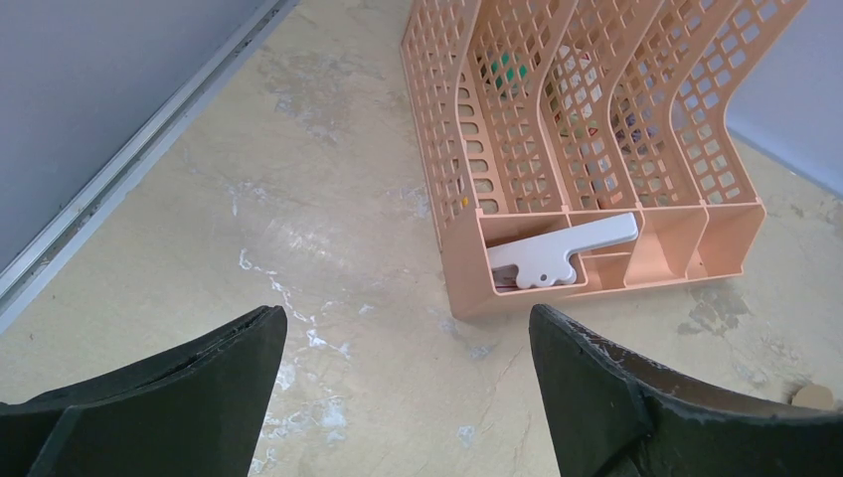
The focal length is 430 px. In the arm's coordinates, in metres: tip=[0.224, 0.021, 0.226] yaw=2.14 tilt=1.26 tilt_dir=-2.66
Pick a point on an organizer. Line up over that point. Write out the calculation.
Organizer: pixel (572, 91)
Spot straight below the gripper: (341, 380)
Gap right in the image ≈ 0.215 m
Gap up in the image ≈ 0.301 m
Image right, in the arm's axes = (cos(yaw), sin(yaw)) = (cos(2.14), sin(2.14)) = (-0.539, 0.842)
Image up, in the arm's axes = (-sin(yaw), cos(yaw)) = (-0.842, -0.539)
Move = gap right × image right + gap up × image up = 0.215 × (-0.539, 0.842) + 0.301 × (-0.842, -0.539) = (-0.369, 0.019) m
Goal = tip + move = (0.224, 0.021) + (-0.369, 0.019) = (-0.145, 0.040) m
Length of the move = √((-0.369)² + 0.019²) = 0.369 m
Lined up before the move (within 0.02 m)? 0.369 ≥ 0.02, so no
